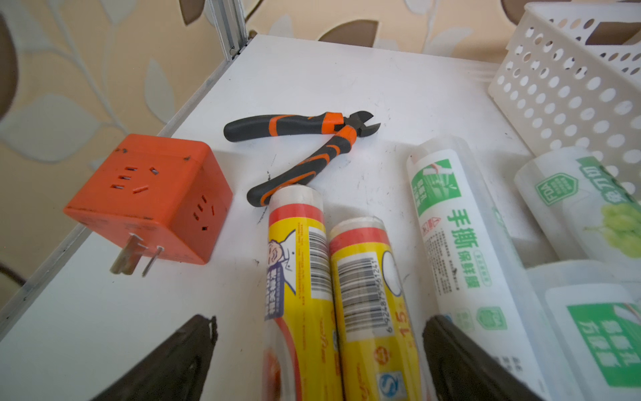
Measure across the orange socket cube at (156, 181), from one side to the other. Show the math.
True size ~ 5.9 cm
Edge pixels: (136, 235), (174, 138)
Size in pixels = sqrt((174 - 136)**2 + (235 - 138)**2) = 104 px
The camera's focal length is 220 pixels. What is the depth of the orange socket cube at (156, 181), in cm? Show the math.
Distance = focal length * true size / size in pixels = 220 * 5.9 / 104 = 12.5 cm
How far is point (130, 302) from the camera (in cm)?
14.9
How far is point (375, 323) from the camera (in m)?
0.11
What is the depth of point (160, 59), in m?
0.28
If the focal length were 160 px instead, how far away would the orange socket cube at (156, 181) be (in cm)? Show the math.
Distance = focal length * true size / size in pixels = 160 * 5.9 / 104 = 9.1 cm
